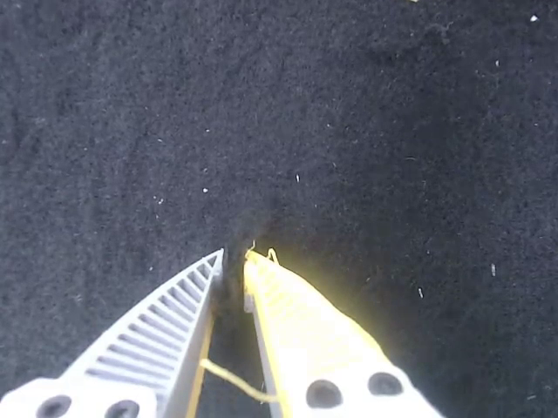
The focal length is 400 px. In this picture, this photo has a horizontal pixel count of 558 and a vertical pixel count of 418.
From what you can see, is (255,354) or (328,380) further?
(255,354)

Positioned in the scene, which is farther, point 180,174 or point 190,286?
point 180,174

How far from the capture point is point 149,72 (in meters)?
0.139

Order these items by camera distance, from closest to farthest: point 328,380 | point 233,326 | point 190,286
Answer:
point 328,380
point 190,286
point 233,326

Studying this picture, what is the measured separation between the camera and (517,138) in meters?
0.146

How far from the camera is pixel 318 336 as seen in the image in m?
0.088

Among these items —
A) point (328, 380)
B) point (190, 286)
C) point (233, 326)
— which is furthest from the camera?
point (233, 326)

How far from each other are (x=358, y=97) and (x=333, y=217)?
0.045 meters

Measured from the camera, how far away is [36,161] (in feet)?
0.440

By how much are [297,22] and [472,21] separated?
0.066 meters

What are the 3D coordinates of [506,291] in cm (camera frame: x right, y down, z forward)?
(8.5, 3.1, 14.2)

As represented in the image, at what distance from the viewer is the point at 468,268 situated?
0.464ft

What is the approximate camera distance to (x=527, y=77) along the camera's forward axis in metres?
0.148

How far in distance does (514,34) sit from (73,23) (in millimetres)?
161

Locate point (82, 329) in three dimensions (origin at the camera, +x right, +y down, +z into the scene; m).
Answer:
(-0.062, 0.042, 0.131)

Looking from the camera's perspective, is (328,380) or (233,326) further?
(233,326)

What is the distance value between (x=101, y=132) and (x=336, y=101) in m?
0.083

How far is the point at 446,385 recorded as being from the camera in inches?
5.42

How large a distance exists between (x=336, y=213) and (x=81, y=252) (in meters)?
0.087

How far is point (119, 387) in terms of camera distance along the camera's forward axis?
0.072 meters

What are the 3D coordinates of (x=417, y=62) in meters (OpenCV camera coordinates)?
(0.054, -0.052, 0.146)

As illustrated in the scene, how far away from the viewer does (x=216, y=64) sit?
141 mm

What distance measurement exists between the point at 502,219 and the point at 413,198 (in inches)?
1.31
